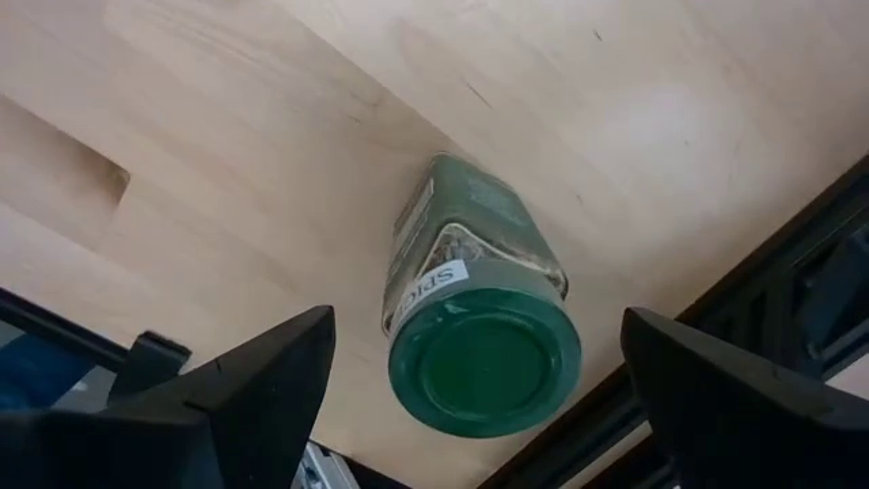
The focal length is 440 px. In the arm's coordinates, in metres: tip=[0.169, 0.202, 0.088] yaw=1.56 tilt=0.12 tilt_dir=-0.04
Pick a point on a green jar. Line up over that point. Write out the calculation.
Green jar: pixel (475, 306)
Going straight down, the gripper lands at: (480, 323)
Offset right in the image ≈ -0.002 m
Offset up in the image ≈ 0.013 m
Image right, in the arm's axes = (cos(yaw), sin(yaw)) = (cos(1.56), sin(1.56)) = (0.011, 1.000)
Image up, in the arm's axes = (-sin(yaw), cos(yaw)) = (-1.000, 0.011)
Move = offset right × image right + offset up × image up = -0.002 × (0.011, 1.000) + 0.013 × (-1.000, 0.011) = (-0.013, -0.002) m
New position = tip + move = (0.169, 0.202) + (-0.013, -0.002) = (0.156, 0.200) m
Distance to move = √((-0.013)² + (-0.002)²) = 0.013 m
Already lined up (within 0.02 m)? 0.013 < 0.02, so yes
